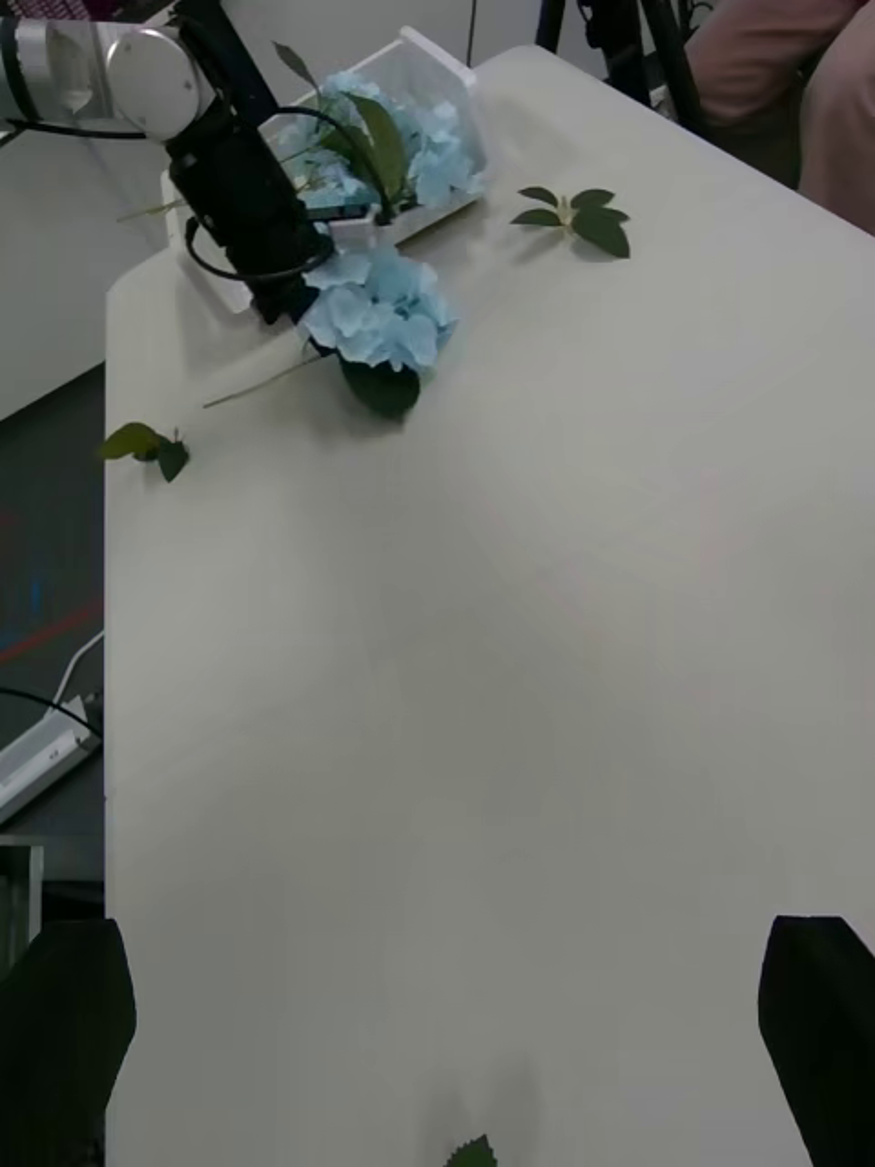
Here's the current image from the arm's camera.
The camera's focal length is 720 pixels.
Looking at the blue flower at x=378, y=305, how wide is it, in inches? 5.5 in
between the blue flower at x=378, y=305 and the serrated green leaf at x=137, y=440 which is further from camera the serrated green leaf
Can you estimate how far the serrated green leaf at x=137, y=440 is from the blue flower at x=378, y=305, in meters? 0.299 m
